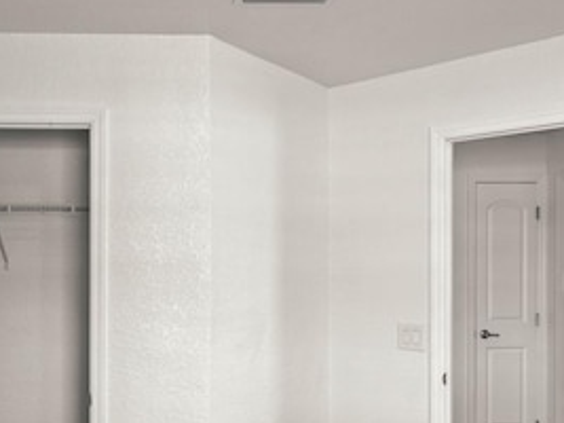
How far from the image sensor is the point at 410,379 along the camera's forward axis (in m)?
3.07

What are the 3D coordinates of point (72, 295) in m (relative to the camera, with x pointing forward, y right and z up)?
(3.11, -1.14, -0.45)

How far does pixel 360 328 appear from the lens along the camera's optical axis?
3.22 meters

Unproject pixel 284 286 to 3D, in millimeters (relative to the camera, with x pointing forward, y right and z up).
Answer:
(2956, -7, -370)

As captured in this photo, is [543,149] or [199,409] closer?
[199,409]

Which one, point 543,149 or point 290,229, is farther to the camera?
point 543,149

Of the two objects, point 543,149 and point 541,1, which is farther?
point 543,149

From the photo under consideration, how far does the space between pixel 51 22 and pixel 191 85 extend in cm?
61

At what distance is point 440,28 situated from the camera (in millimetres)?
2651

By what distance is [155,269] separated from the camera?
2432mm

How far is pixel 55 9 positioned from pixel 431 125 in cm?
183

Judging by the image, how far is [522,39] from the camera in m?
2.82

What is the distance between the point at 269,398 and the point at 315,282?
69 centimetres

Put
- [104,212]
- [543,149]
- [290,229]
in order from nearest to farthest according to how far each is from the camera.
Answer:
[104,212] < [290,229] < [543,149]

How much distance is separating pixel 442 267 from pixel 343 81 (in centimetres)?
107

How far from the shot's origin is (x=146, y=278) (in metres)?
2.42

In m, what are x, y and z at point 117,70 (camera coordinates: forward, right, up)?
(2.48, -0.69, 0.58)

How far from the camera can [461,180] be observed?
4.82 metres

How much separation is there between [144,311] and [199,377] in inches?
14.0

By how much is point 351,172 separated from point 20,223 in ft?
5.88

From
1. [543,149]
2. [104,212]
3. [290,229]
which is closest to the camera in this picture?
[104,212]

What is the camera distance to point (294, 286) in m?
3.03

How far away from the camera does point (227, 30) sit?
251 cm
